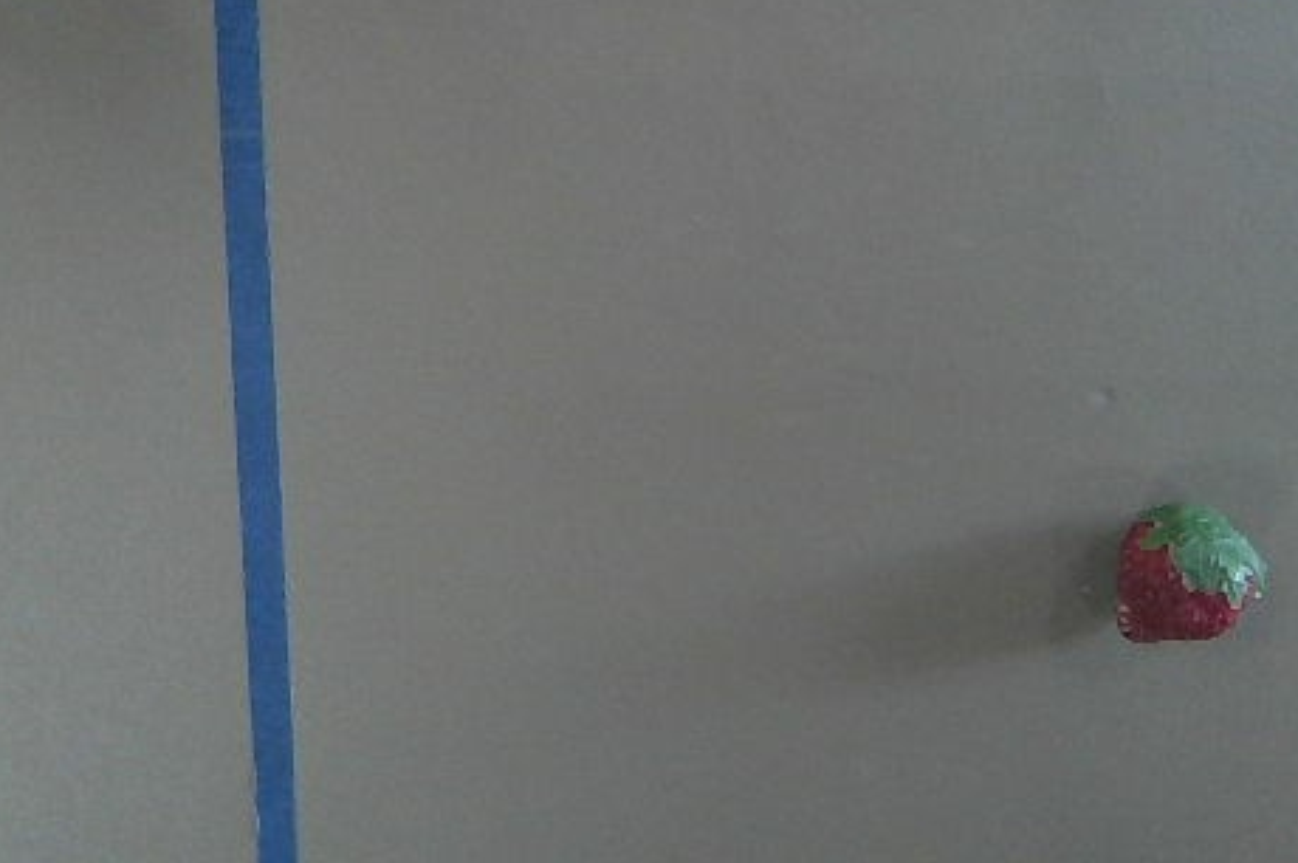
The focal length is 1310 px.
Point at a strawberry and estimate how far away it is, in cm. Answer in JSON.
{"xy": [1186, 579], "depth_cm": 30.3}
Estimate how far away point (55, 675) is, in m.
0.32
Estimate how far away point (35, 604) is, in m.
0.31
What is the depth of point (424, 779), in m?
0.33
